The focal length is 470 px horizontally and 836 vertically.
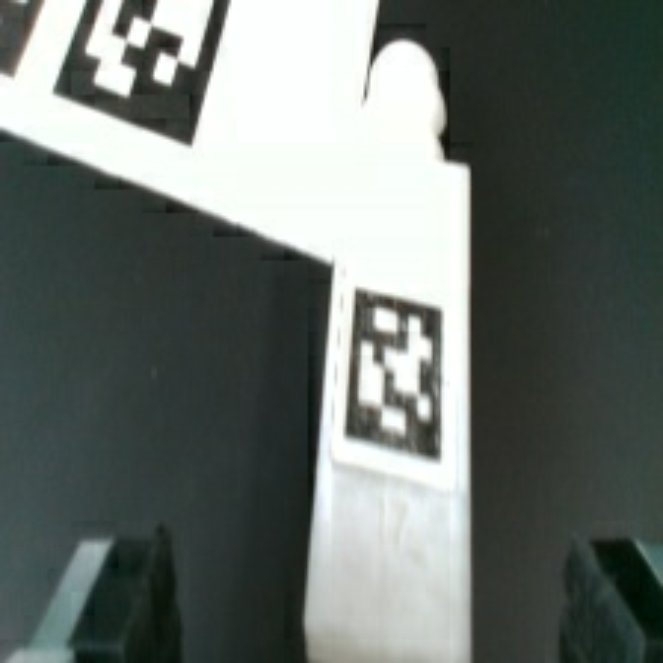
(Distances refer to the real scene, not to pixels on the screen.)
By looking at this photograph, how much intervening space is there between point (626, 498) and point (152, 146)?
5.78 inches

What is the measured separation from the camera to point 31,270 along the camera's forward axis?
0.438ft

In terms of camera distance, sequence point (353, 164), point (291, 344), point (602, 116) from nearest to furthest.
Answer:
1. point (353, 164)
2. point (291, 344)
3. point (602, 116)

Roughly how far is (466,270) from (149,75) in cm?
10.9

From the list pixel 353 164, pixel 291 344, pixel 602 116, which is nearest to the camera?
pixel 353 164

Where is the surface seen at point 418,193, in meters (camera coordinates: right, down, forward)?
(0.019, -0.017, 0.109)

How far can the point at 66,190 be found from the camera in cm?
14.0

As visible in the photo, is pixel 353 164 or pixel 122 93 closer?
pixel 353 164

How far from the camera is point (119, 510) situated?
0.385ft

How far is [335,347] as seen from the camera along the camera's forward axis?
9.9cm

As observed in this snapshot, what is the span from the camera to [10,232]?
0.136m

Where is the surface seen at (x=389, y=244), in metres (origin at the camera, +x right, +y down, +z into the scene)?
(0.012, -0.010, 0.106)

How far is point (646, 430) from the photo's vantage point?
0.423 feet

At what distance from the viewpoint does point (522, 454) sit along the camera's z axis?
0.126 m

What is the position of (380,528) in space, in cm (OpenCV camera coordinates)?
(0.8, 2.2, 8.9)

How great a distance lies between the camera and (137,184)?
0.142m

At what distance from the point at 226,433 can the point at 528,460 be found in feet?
0.264

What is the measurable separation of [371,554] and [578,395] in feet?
0.248

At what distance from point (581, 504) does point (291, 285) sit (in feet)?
0.278

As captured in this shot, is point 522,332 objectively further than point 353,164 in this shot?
Yes

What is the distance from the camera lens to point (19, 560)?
11.3cm

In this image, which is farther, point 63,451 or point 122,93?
point 122,93
